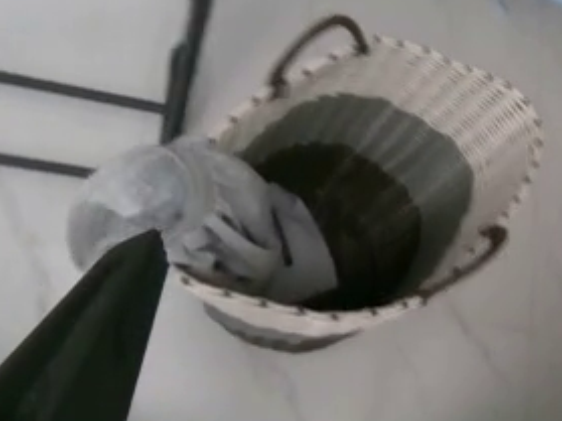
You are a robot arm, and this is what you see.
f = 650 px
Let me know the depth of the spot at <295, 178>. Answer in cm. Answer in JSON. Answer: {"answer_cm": 118.3}
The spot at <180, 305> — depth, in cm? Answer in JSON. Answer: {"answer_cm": 112.9}
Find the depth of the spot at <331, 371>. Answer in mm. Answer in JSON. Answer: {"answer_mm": 1157}
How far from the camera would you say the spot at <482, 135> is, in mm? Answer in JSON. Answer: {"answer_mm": 952}
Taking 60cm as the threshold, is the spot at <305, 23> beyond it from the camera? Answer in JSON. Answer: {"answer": true}
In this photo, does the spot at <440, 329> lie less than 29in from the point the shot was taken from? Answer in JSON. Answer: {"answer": false}
